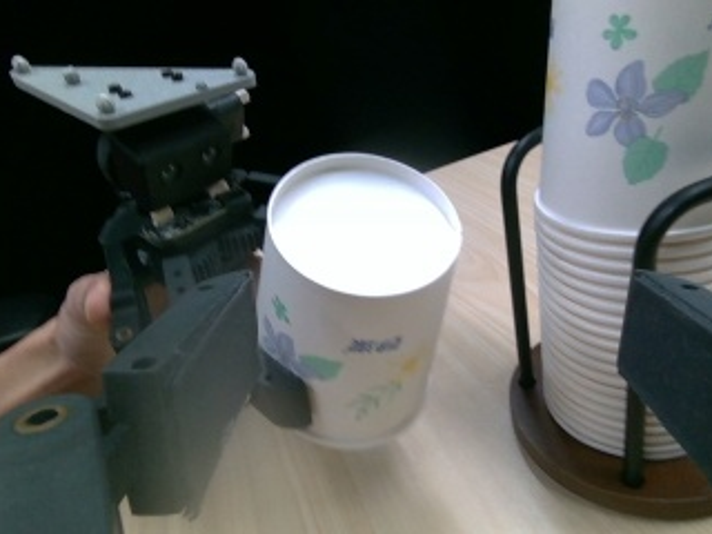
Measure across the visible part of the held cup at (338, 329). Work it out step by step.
True span ≈ 9.5 cm
Edges: (311, 436), (382, 158)
Span in pixels = √((382 - 311)² + (436 - 158)²) = 287 px
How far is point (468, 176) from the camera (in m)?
0.520
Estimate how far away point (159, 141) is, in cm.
18.2
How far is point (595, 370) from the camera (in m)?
0.176
